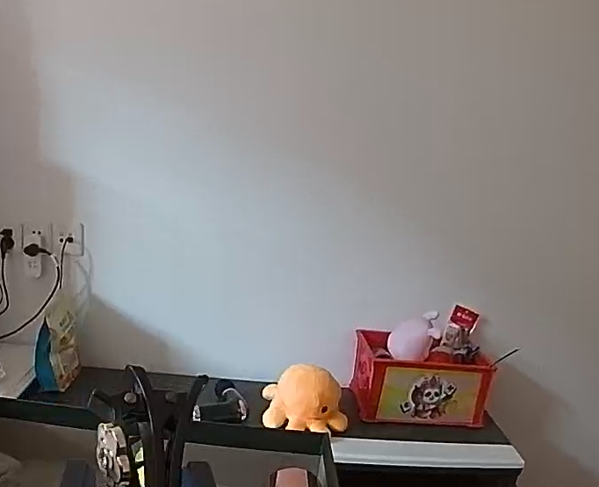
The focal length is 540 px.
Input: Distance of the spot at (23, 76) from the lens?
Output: 1243mm
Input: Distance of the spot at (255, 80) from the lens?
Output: 1312mm
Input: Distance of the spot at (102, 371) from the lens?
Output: 1325mm
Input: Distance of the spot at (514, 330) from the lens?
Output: 1463mm
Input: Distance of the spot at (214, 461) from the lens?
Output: 385mm
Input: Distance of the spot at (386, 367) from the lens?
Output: 1216mm
